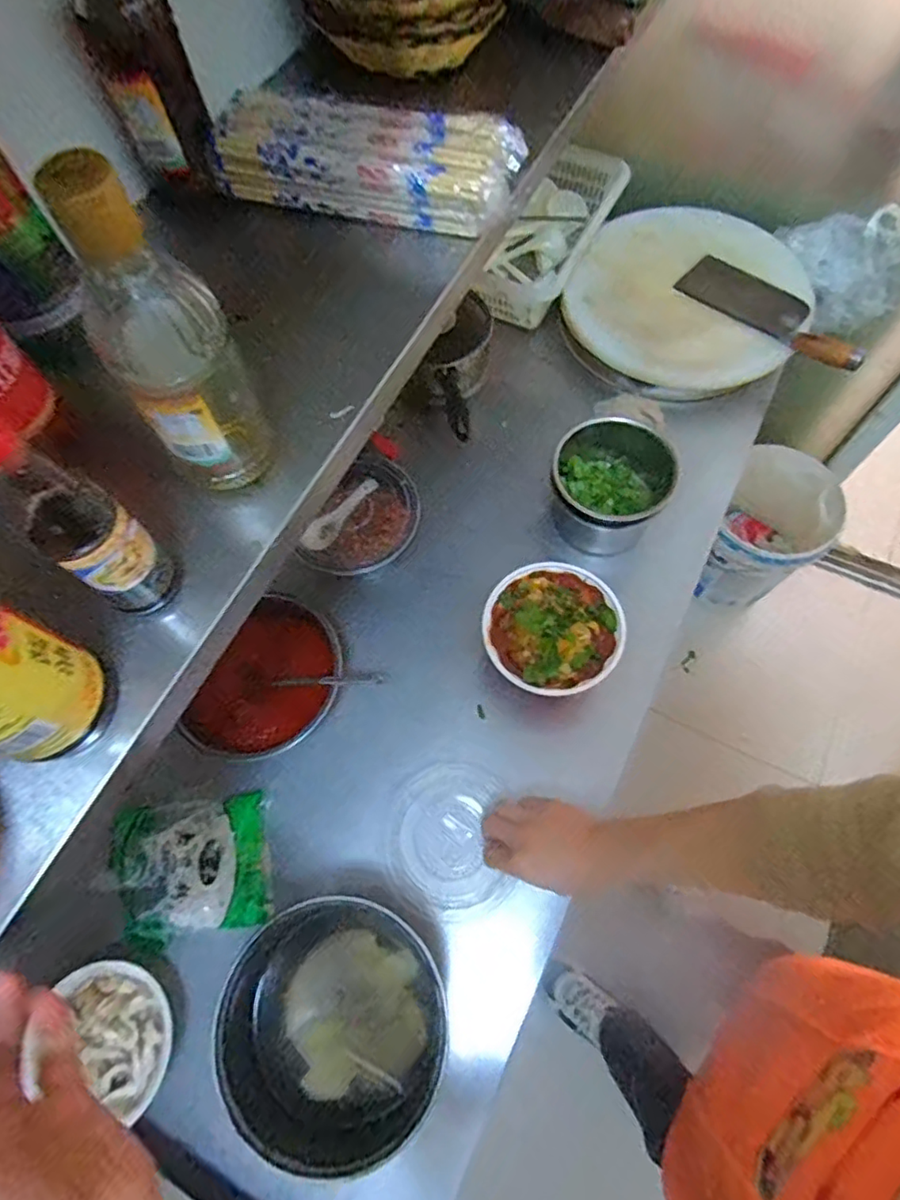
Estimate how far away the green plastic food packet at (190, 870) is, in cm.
66.9
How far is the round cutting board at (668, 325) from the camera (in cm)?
94.4
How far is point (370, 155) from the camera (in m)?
0.470
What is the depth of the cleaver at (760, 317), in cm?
89.5
